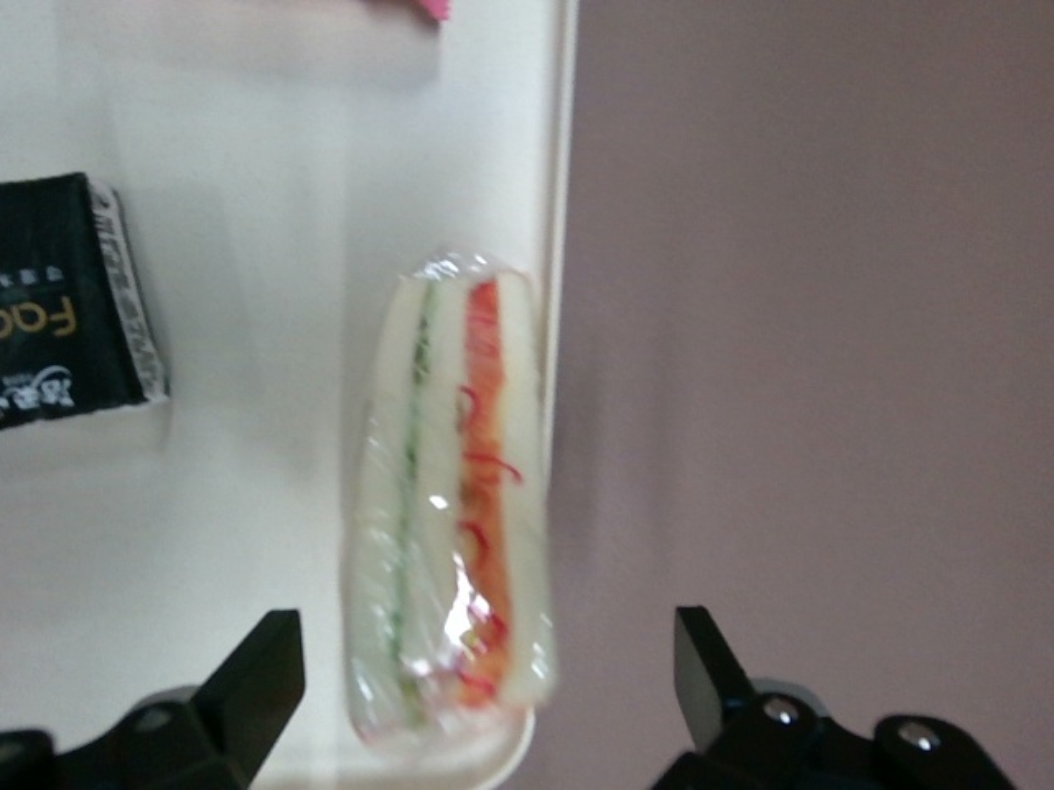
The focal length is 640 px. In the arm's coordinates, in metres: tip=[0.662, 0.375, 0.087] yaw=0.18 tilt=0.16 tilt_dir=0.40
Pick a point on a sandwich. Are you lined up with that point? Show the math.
Sandwich: pixel (447, 511)
Where the gripper would land: (489, 589)
Gap right in the image ≈ -0.010 m
Gap up in the image ≈ 0.021 m
Image right, in the arm's axes = (cos(yaw), sin(yaw)) = (cos(0.18), sin(0.18)) = (0.984, 0.179)
Image up, in the arm's axes = (-sin(yaw), cos(yaw)) = (-0.179, 0.984)
Move = gap right * image right + gap up * image up = -0.010 * (0.984, 0.179) + 0.021 * (-0.179, 0.984) = (-0.014, 0.019) m
New position = tip + move = (0.662, 0.375) + (-0.014, 0.019) = (0.648, 0.394) m
Distance to move = sqrt((-0.014)^2 + 0.019^2) = 0.024 m
Lined up (within 0.02 m)? 0.024 >= 0.02, so no
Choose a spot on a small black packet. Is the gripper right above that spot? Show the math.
Small black packet: pixel (66, 305)
Where the gripper would land: (489, 589)
Gap right in the image ≈ -0.120 m
Gap up in the image ≈ 0.081 m
Image right, in the arm's axes = (cos(yaw), sin(yaw)) = (cos(0.18), sin(0.18)) = (0.984, 0.179)
Image up, in the arm's axes = (-sin(yaw), cos(yaw)) = (-0.179, 0.984)
Move = gap right * image right + gap up * image up = -0.120 * (0.984, 0.179) + 0.081 * (-0.179, 0.984) = (-0.133, 0.058) m
New position = tip + move = (0.662, 0.375) + (-0.133, 0.058) = (0.529, 0.433) m
Distance to move = sqrt((-0.133)^2 + 0.058^2) = 0.145 m
Lined up (within 0.02 m)? 0.145 >= 0.02, so no
